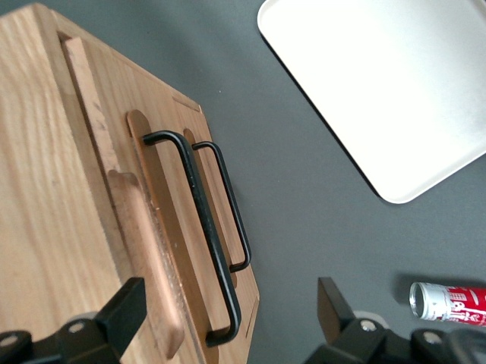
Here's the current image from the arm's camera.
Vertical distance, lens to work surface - 47.8 cm
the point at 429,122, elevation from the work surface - 0.0 cm
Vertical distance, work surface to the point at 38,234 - 32.6 cm
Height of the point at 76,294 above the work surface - 32.7 cm
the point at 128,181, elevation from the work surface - 29.9 cm
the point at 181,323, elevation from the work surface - 29.8 cm
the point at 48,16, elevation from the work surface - 32.0 cm
